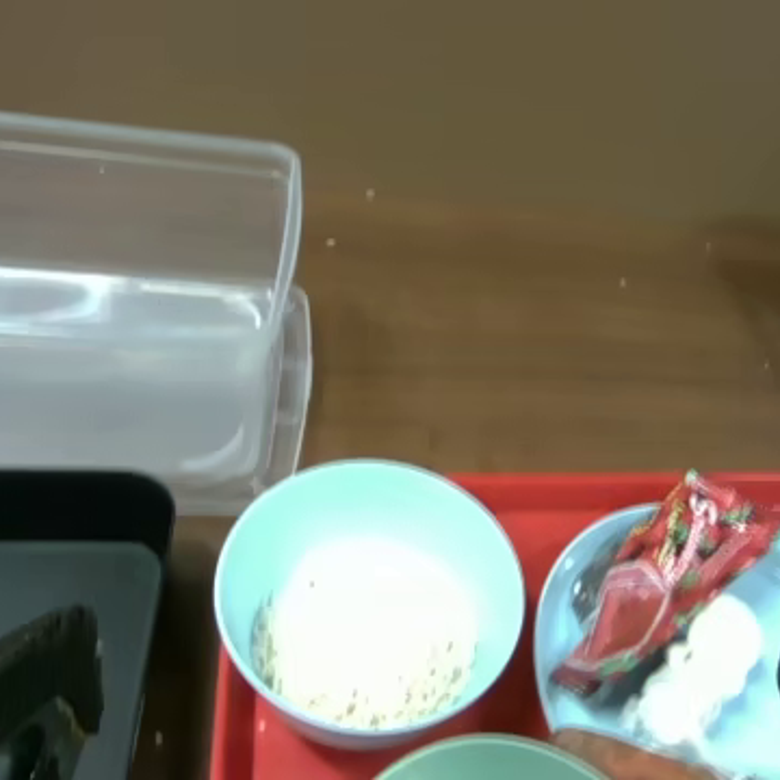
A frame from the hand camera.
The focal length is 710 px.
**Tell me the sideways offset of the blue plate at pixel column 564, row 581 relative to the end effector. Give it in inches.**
Right: 2.2 in.

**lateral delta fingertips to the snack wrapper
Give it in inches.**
Right: 4.1 in.

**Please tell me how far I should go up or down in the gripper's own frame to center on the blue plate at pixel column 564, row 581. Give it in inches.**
Down: 5.9 in.

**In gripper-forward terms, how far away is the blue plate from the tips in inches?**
7.2 in.

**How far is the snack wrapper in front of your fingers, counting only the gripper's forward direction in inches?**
7.2 in.

